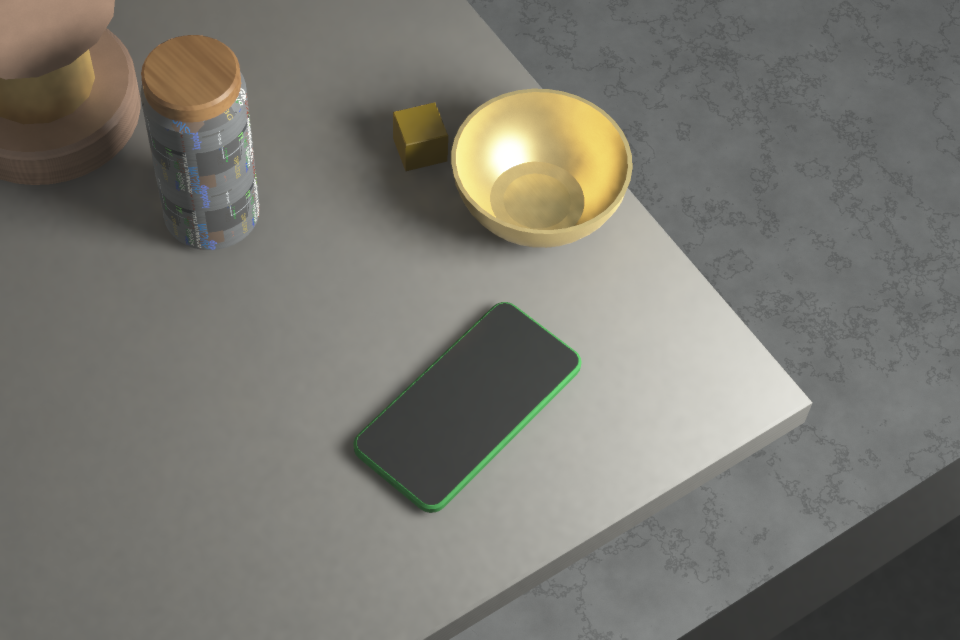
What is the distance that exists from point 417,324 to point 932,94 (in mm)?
1360

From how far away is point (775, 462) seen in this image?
6.614ft

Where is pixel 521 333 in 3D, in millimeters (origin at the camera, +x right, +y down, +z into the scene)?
(27, 9, 1136)

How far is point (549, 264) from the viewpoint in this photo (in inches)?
46.27

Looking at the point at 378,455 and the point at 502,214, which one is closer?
the point at 378,455

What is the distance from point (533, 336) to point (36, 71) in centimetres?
35.5

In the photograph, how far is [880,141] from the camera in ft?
7.442

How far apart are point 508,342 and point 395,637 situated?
8.24 inches

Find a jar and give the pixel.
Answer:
(200, 141)

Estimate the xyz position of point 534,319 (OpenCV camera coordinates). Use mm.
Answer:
(35, 0, 1152)

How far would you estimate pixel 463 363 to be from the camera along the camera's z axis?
3.683ft

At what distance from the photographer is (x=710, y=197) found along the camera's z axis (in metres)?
2.210

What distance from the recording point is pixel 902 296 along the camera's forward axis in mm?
2143

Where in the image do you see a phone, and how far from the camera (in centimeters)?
(467, 406), 110.6 centimeters

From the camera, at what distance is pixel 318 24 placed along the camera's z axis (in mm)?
1278

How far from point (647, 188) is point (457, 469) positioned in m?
1.181

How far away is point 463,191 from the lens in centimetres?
114.2

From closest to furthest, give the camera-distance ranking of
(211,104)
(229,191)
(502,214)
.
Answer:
(211,104), (229,191), (502,214)
